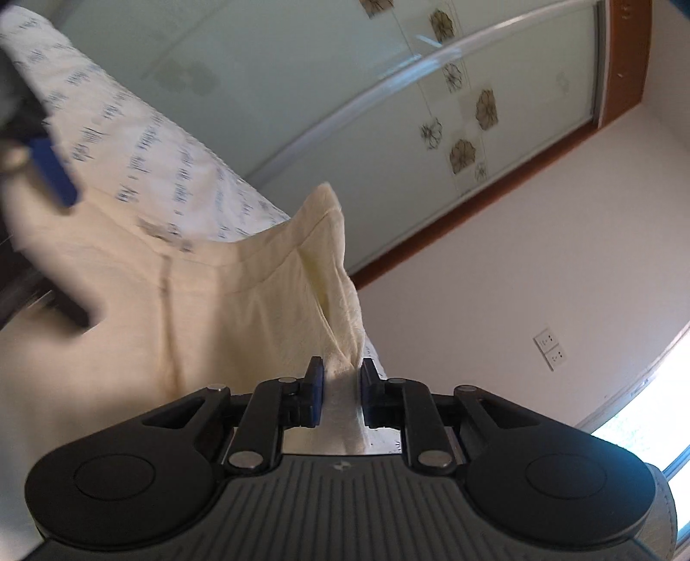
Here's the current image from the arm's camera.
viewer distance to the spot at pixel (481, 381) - 129.6 cm
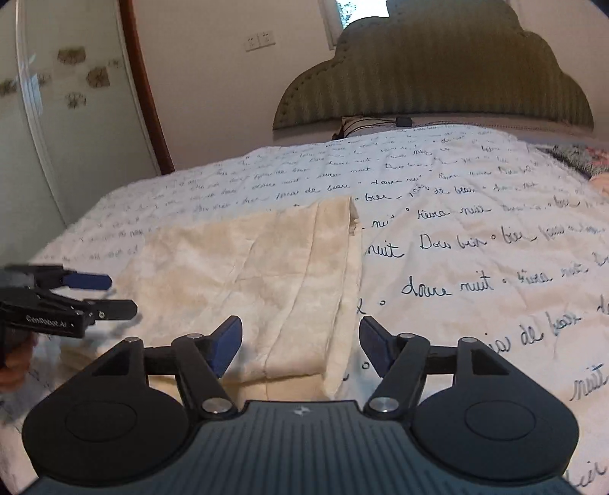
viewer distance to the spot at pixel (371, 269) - 26.8 cm
